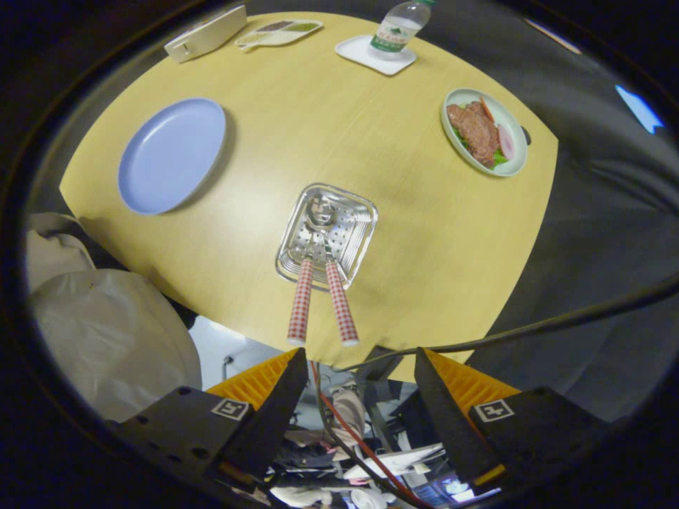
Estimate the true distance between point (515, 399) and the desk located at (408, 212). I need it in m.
0.296 meters
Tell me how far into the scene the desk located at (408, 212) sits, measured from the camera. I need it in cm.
31.4 centimeters
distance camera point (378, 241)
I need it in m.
0.319 meters
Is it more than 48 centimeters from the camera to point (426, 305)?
No
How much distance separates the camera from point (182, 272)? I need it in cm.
30.1 centimeters
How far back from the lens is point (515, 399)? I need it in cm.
5.3 centimeters
